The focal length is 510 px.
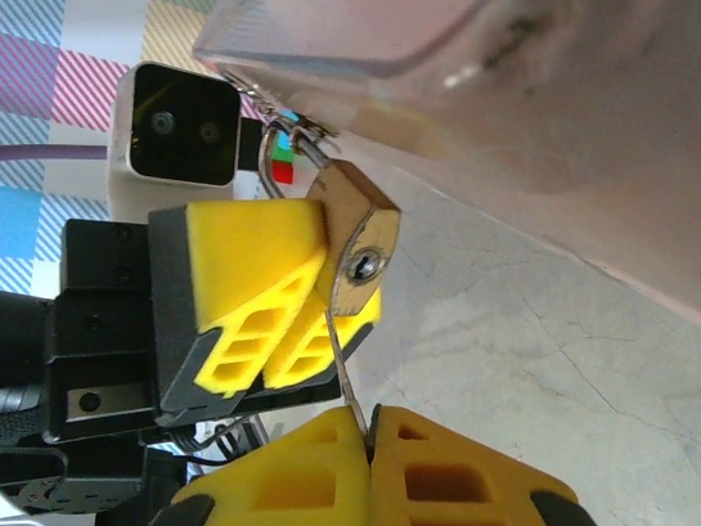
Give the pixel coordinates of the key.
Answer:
[345, 369]

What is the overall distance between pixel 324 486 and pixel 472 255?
7.15 inches

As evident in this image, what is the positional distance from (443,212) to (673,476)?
157mm

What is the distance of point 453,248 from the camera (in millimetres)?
254

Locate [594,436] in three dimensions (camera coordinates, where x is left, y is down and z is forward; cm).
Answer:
(-8.2, 5.8, 16.8)

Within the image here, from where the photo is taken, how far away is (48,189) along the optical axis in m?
0.629

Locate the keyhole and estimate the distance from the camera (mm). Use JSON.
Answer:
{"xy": [365, 266], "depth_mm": 122}

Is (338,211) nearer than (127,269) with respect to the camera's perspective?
Yes

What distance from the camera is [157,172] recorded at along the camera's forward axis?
18.3 centimetres

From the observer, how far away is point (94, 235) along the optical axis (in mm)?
163

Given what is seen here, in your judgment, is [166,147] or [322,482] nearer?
[322,482]

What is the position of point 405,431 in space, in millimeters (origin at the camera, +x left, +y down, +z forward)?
(-9, 27, 82)

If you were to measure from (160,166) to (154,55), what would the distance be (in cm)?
54.0

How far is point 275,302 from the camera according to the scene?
0.124m

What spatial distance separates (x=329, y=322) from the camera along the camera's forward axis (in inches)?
5.16

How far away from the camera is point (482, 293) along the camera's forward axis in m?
0.229

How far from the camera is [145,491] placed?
1.351 ft

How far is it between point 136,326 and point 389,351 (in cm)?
16.7

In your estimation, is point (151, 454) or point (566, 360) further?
point (151, 454)
